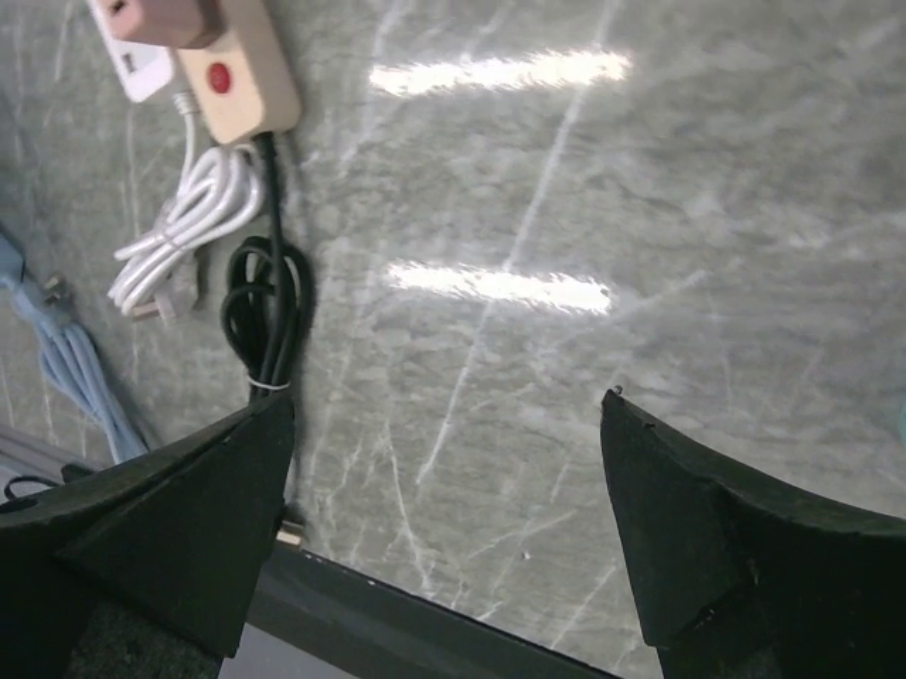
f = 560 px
**Question:** To get the power strip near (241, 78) to the horizontal middle of the wrist-camera image, which way does it need to be moved sideways?
**Answer:** right

**Question:** From the camera's perspective, does the hand sit right or left of the plug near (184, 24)?
**Answer:** right

